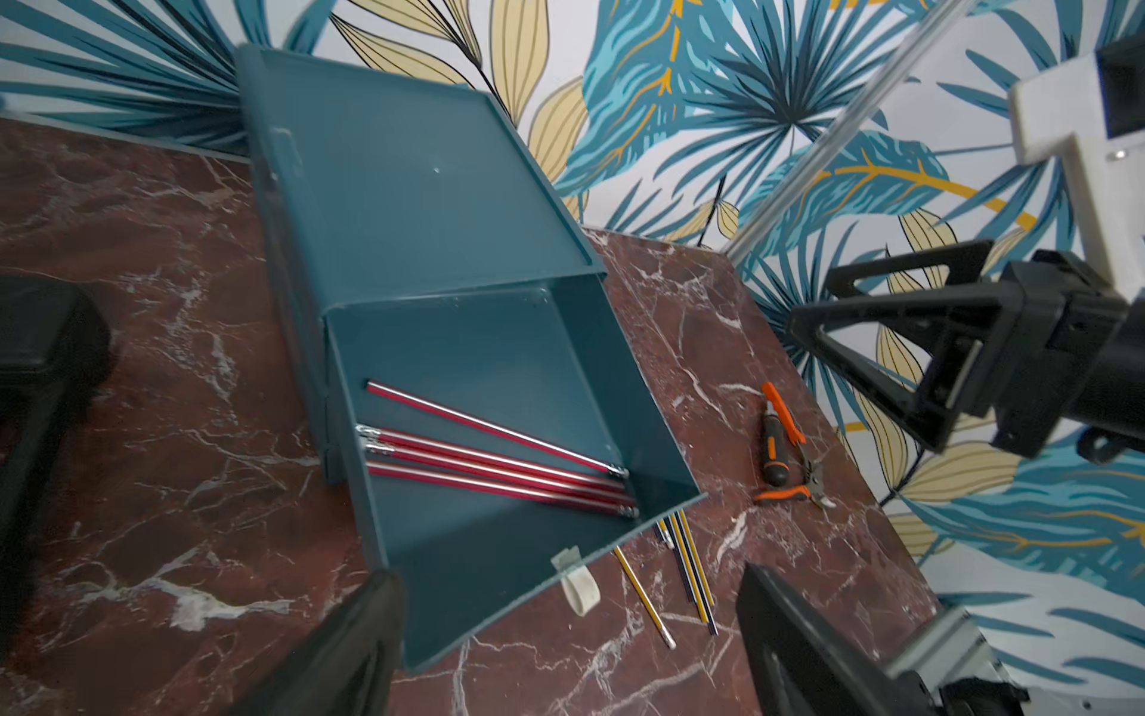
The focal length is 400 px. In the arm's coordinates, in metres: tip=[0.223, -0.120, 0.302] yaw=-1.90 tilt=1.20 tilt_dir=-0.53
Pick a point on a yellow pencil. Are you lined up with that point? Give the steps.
Yellow pencil: at (630, 573)
Going straight down, the gripper lands at: (470, 629)
Error right in the image ≈ 0.215 m
Error up in the image ≈ 0.079 m
Image right, in the arm's axes = (cos(yaw), sin(yaw)) = (cos(-1.90), sin(-1.90)) = (-0.323, -0.946)
Image up, in the arm's axes = (-sin(yaw), cos(yaw)) = (0.946, -0.323)
Move = error right * image right + error up * image up = 0.215 * (-0.323, -0.946) + 0.079 * (0.946, -0.323) = (0.005, -0.229) m
Target = tip + move = (0.223, -0.120) + (0.005, -0.229) = (0.228, -0.349) m
Length of the move = sqrt(0.005^2 + (-0.229)^2) = 0.229 m
Lined up (within 0.02 m)? 0.229 >= 0.02, so no
